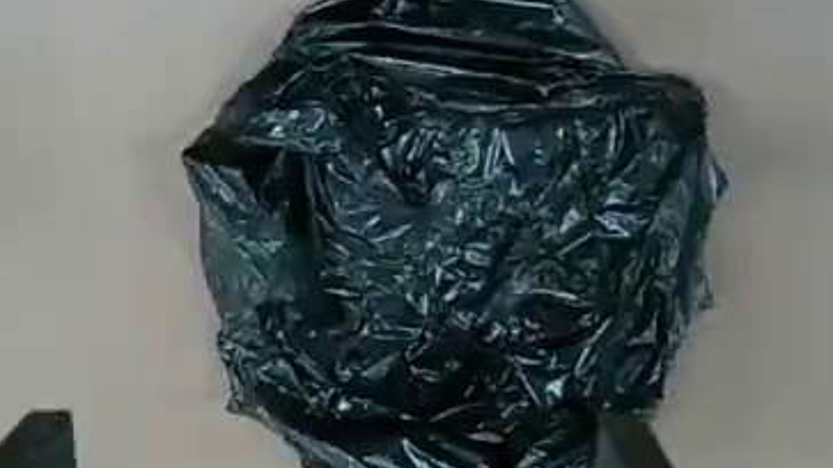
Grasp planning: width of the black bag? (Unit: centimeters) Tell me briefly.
The black bag is roughly 33.1 cm across.
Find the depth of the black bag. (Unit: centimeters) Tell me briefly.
From the lens, the black bag is about 58.6 cm away.
